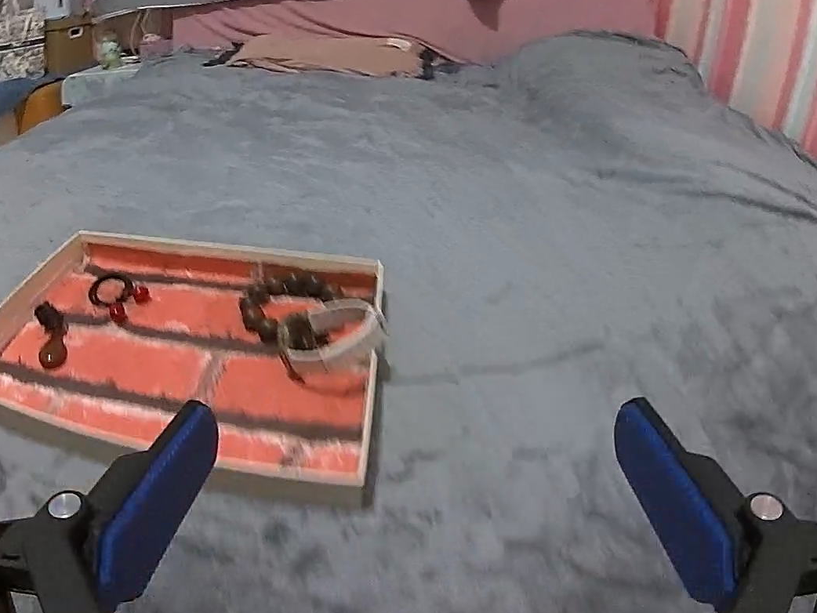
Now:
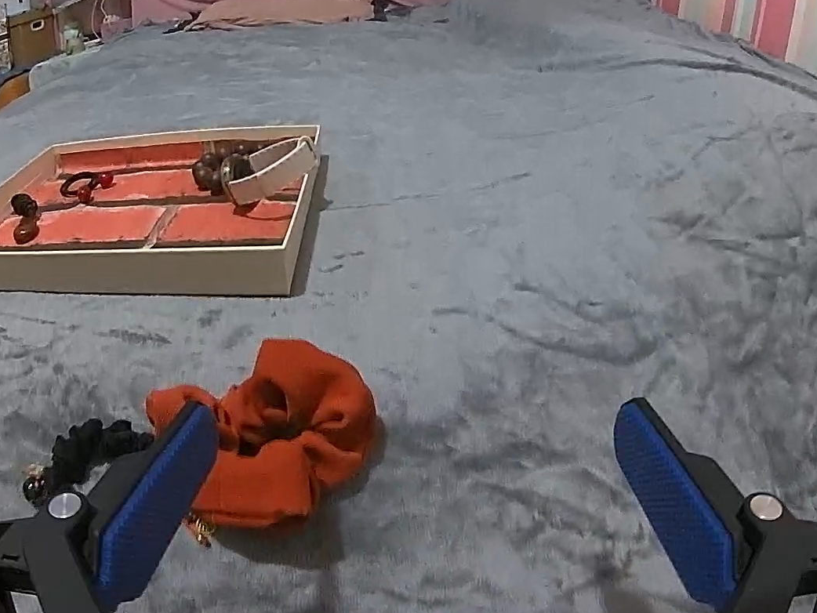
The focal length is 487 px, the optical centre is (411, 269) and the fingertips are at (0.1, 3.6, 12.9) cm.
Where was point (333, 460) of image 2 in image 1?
out of view
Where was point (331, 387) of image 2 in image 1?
out of view
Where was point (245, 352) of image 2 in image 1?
[318, 584]
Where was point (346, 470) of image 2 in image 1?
out of view
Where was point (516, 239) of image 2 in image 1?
[586, 444]
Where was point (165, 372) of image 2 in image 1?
[235, 598]
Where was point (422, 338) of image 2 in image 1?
[495, 579]
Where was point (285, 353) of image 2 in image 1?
out of view
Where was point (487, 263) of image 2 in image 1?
[558, 478]
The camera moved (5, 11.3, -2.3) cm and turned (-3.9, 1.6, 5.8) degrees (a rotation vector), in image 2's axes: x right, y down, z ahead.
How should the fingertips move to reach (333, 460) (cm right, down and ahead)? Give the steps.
Match in image 1: out of view, so can't triangulate
Depth by eye ≈ 18.0 cm
Right of the camera ≈ -3.1 cm
Down from the camera ≈ 7.5 cm
From the fingertips = (right, down, depth) − fingertips = (-3.1, 7.5, 18.0) − (0.1, 3.6, 12.9) = (-3.2, 3.9, 5.1) cm
Would the fingertips close on that exact spot? no
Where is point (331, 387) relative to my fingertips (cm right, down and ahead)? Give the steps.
Match in image 1: out of view, so can't triangulate
Depth by eye ≈ 18.2 cm
Right of the camera = (x − centre x) × depth / focal length = (331 − 411) × 18.2 / 487 = -3.0 cm
Down from the camera = (y − centre y) × depth / focal length = (387 − 269) × 18.2 / 487 = 4.4 cm
From the fingertips = (right, down, depth) − fingertips = (-3.0, 4.4, 18.2) − (0.1, 3.6, 12.9) = (-3.1, 0.8, 5.3) cm
Would the fingertips close on that exact spot? no
